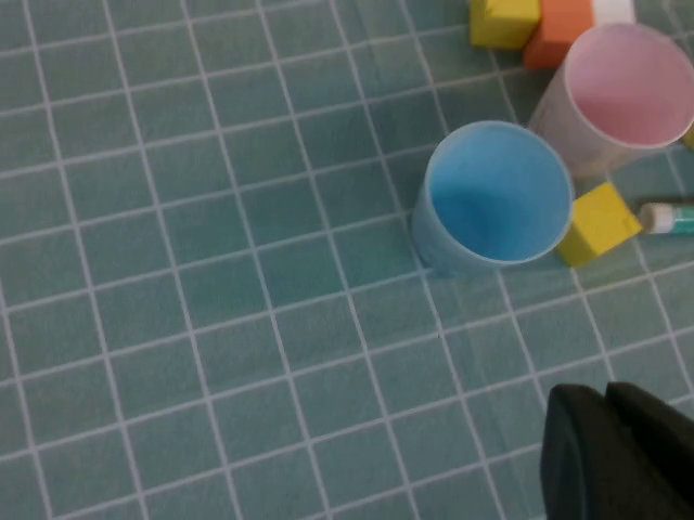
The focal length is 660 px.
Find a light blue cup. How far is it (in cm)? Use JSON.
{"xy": [496, 195], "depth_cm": 40.1}
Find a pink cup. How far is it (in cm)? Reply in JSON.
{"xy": [622, 93], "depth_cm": 39.5}
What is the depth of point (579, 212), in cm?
39.1
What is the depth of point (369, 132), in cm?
43.0
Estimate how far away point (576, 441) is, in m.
0.095
